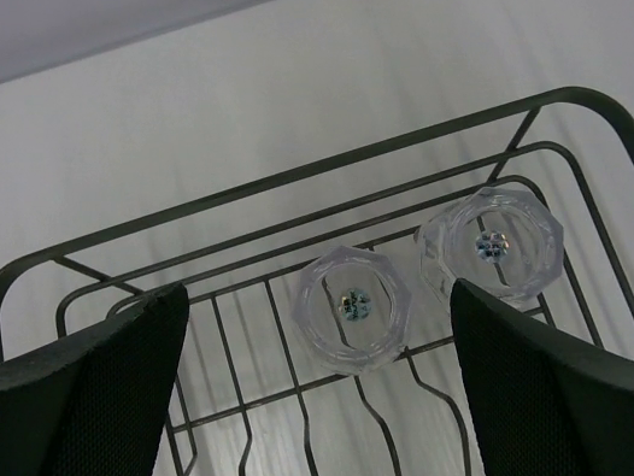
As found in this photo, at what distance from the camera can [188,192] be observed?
29.4 centimetres

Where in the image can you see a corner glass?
(491,241)

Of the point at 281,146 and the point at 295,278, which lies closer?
the point at 295,278

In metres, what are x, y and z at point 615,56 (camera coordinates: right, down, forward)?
(0.188, -0.115, 0.291)

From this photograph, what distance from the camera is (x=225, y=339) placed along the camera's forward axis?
272 mm

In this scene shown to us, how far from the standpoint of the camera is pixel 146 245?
11.37 inches

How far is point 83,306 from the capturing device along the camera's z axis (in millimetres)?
284

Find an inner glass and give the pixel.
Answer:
(352,307)

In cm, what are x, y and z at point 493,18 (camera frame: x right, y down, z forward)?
(11.5, -14.2, 30.2)

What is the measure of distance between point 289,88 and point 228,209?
0.286 feet

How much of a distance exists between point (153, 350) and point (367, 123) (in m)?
0.214

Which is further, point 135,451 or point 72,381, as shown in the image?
point 135,451

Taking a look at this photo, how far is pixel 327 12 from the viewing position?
31.1cm

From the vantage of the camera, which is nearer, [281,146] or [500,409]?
[500,409]

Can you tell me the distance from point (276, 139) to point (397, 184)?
0.080m

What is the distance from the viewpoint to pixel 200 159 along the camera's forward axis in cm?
29.7

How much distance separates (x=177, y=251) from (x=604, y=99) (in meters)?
0.230

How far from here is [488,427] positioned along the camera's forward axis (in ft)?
0.377

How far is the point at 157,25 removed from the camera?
32.3 cm
